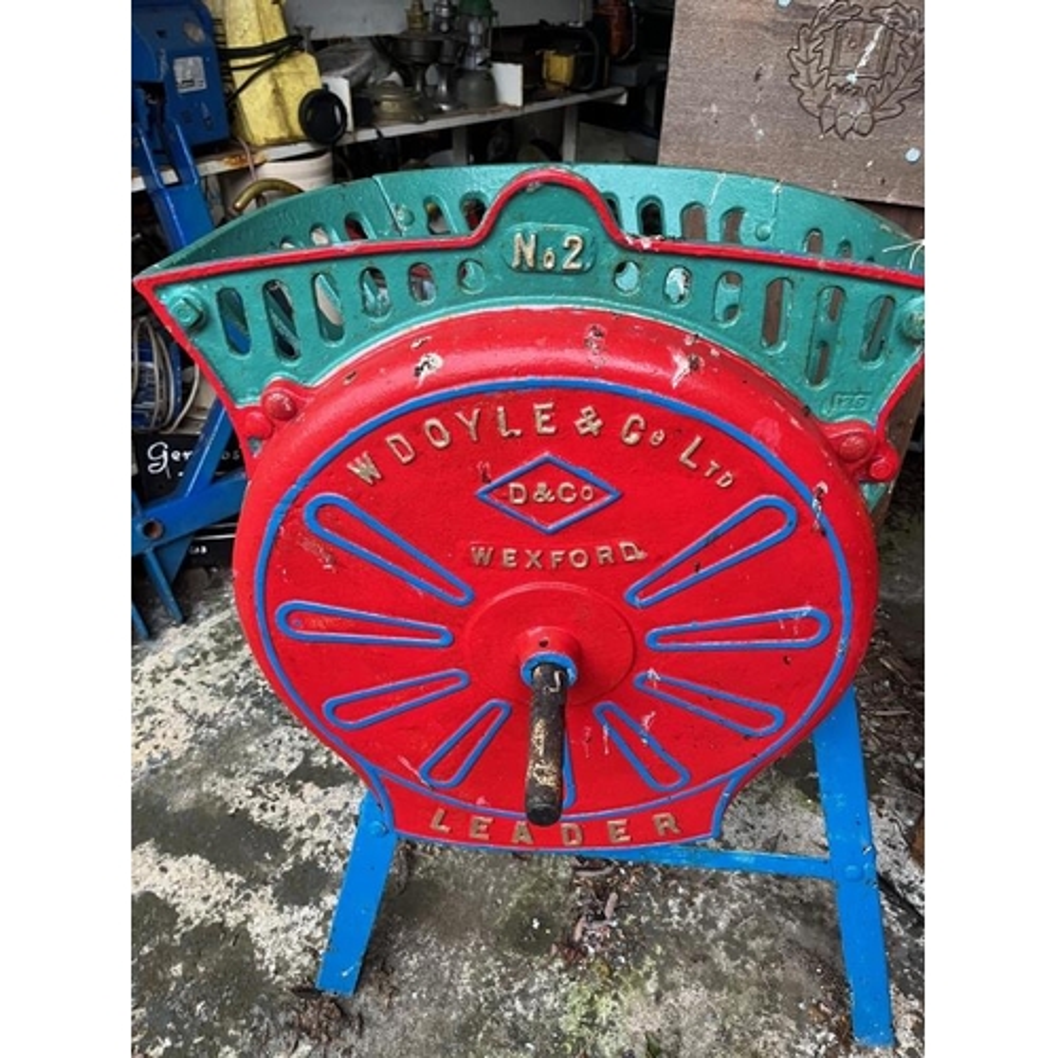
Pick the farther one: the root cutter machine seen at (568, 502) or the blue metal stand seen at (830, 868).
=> the blue metal stand
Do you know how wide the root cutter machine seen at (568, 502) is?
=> 0.71 m
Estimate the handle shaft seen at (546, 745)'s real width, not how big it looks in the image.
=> 0.03 m
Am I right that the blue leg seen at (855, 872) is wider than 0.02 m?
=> yes
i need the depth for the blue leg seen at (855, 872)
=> 1.58 m
